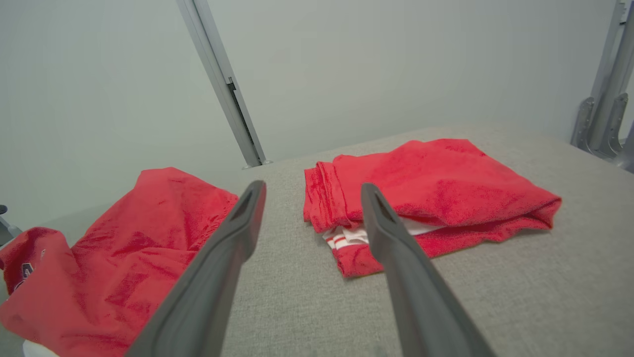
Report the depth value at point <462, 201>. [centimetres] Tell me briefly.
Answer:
From where the picture was taken, point <462, 201> is about 20.8 centimetres away.
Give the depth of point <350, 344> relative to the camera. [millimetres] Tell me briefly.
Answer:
Measured from the camera, point <350, 344> is 170 millimetres away.
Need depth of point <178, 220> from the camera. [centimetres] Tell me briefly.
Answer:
The z-distance from the camera to point <178, 220> is 27.9 centimetres.
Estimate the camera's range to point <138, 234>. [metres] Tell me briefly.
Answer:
Along the camera's viewing axis, point <138, 234> is 0.273 metres out.
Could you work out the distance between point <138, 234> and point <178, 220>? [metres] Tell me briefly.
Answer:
The vector from point <138, 234> to point <178, 220> has a length of 0.046 metres.
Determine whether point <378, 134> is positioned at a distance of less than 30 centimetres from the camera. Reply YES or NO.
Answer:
NO
